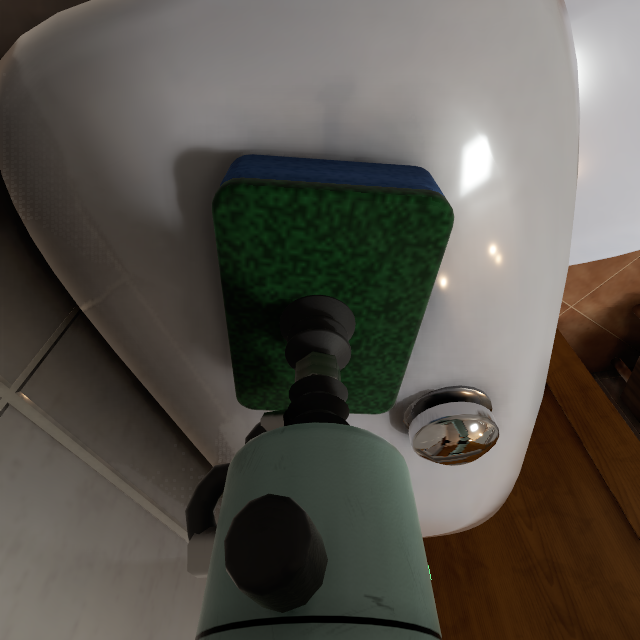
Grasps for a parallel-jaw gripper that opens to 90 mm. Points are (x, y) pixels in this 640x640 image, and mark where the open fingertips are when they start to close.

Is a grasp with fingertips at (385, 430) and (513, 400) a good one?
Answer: Yes

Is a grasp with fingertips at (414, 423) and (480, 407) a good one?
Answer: No

